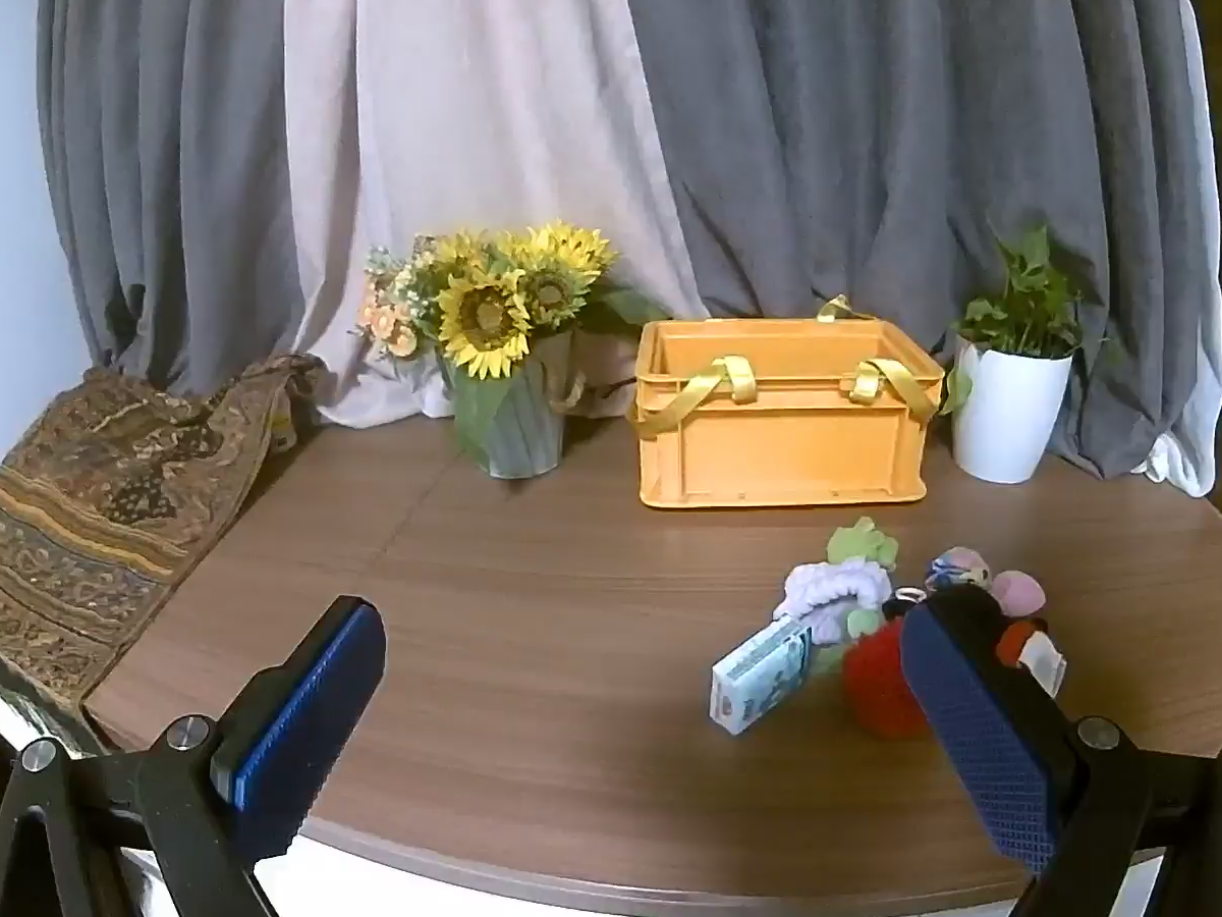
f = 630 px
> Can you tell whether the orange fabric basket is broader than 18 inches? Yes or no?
No.
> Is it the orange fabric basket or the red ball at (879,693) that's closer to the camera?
The red ball.
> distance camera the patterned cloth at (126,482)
23.5 inches.
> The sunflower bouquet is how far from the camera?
21.4 inches.
